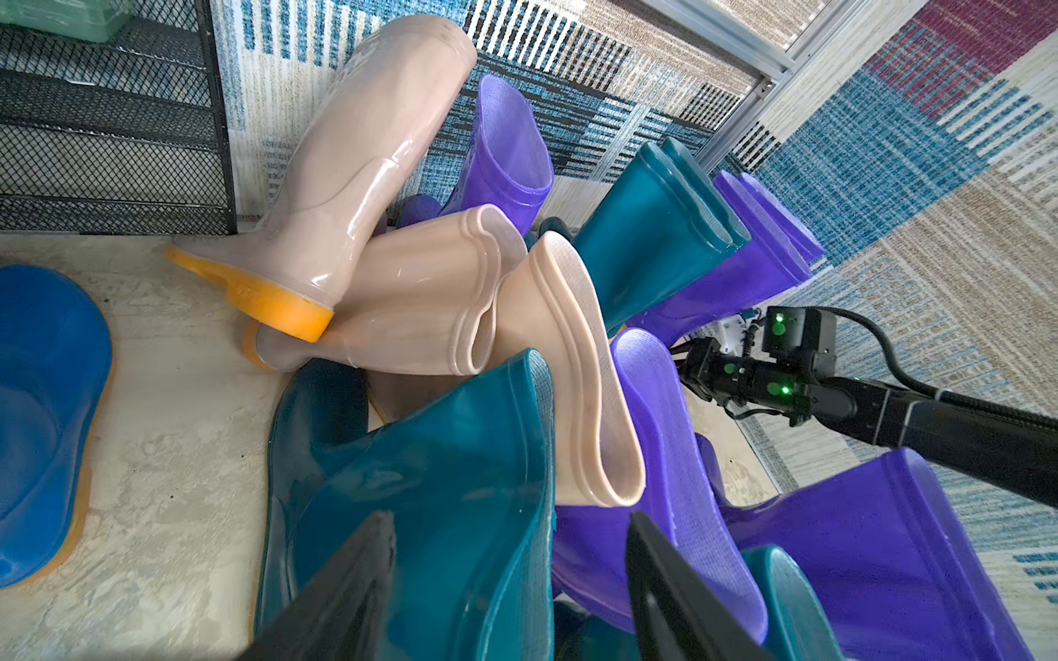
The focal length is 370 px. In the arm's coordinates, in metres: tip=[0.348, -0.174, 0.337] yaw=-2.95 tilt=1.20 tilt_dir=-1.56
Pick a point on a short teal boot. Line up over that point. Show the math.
Short teal boot: at (435, 486)
Spot straight below the gripper: (413, 582)
Error right in the image: about 0.013 m
Error up in the image: about 0.050 m
Image right, in the arm's axes = (cos(yaw), sin(yaw)) = (cos(-2.95), sin(-2.95)) = (-0.982, -0.190)
Image up, in the arm's axes = (-sin(yaw), cos(yaw)) = (0.190, -0.982)
Move = error right * image right + error up * image up = 0.013 * (-0.982, -0.190) + 0.050 * (0.190, -0.982) = (-0.003, -0.052) m
New position = tip + move = (0.348, -0.174) + (-0.003, -0.052) = (0.345, -0.226) m
Length of the move = sqrt((-0.003)^2 + (-0.052)^2) = 0.052 m
Lined up before the move (within 0.02 m)? 0.052 >= 0.02, so no
